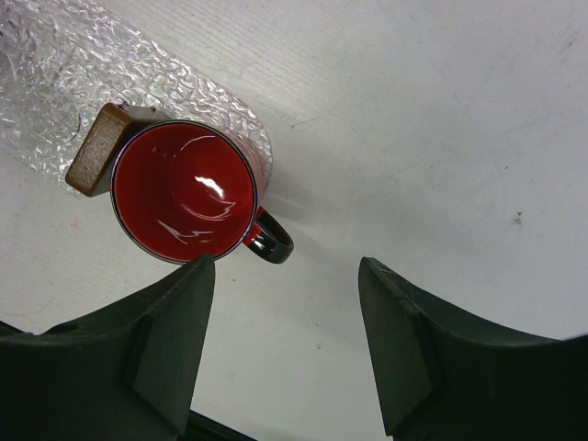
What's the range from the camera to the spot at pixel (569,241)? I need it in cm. The spot at pixel (569,241) sits about 31.1 cm away.
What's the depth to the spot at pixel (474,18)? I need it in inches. I'd estimate 10.7 in.
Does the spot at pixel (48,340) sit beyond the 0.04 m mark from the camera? yep
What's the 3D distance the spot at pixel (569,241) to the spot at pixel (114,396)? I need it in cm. The distance is about 36.8 cm.
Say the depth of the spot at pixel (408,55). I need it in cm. The camera is 27.8 cm from the spot at pixel (408,55).
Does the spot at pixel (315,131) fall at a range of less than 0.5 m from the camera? yep
